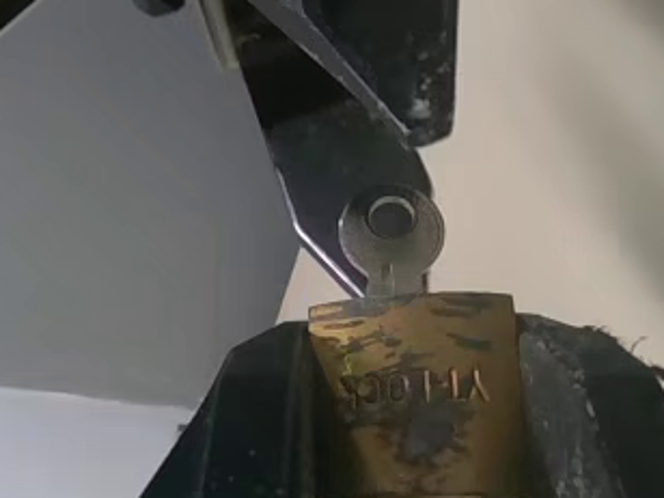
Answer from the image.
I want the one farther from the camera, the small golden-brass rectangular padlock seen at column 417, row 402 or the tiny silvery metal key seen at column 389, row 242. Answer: the tiny silvery metal key
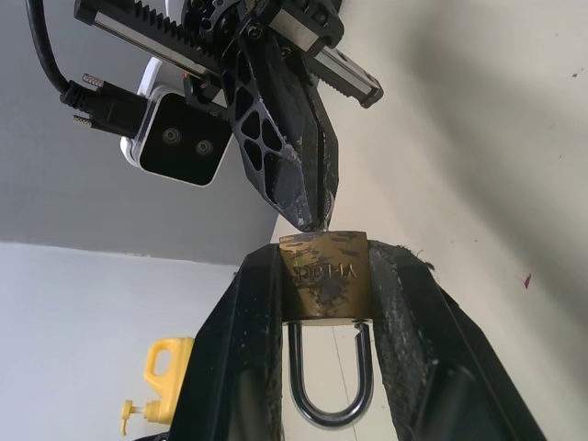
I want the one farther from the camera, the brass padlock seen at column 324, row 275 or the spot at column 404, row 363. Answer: the brass padlock seen at column 324, row 275
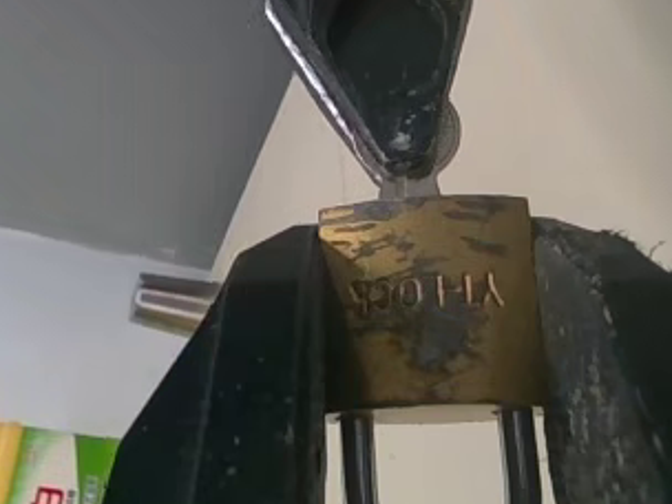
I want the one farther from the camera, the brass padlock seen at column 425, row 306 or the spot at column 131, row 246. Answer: the spot at column 131, row 246
